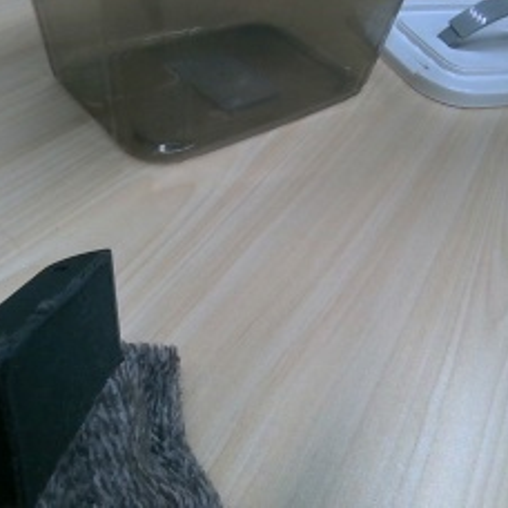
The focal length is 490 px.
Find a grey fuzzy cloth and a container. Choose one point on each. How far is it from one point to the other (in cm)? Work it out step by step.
Grey fuzzy cloth: pixel (130, 466), depth ≈ 14.1 cm
Container: pixel (197, 56), depth ≈ 23.0 cm
Gap across the image ≈ 15.4 cm
Depth gap = 23.0 − 14.1 = 8.9 cm
Distance = √(gap across the image² + depth gap²) = √(15.4² + 8.9²) = 17.8 cm
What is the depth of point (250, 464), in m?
0.169
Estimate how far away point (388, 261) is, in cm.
24.6
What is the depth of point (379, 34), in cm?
31.9
